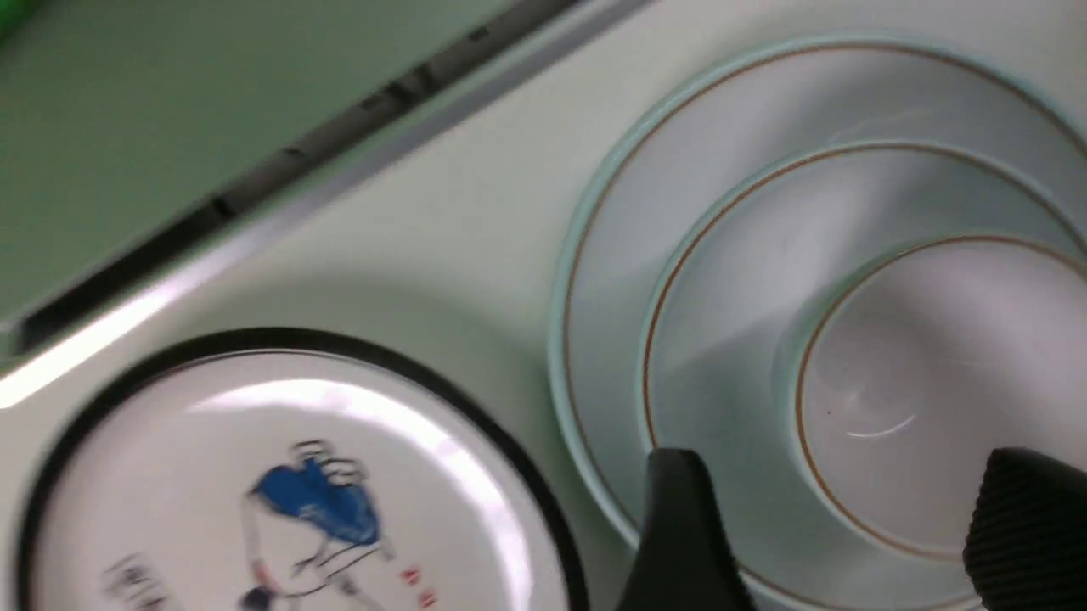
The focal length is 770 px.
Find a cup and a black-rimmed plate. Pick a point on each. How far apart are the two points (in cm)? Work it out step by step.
Cup: pixel (925, 372), depth ~ 23.9 cm
Black-rimmed plate: pixel (339, 508), depth ~ 25.0 cm
Offset across the image ~ 19.0 cm
Depth offset = 25.0 - 23.9 = 1.1 cm
Distance = sqrt(offset across the image**2 + depth offset**2) = sqrt(19.0**2 + 1.1**2) = 19.0 cm
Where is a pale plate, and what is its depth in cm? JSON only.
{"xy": [628, 170], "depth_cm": 22.8}
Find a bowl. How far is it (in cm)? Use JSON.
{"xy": [714, 366], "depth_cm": 23.8}
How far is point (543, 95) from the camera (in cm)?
24.0
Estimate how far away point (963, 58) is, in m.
0.22
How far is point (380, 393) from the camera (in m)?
0.24
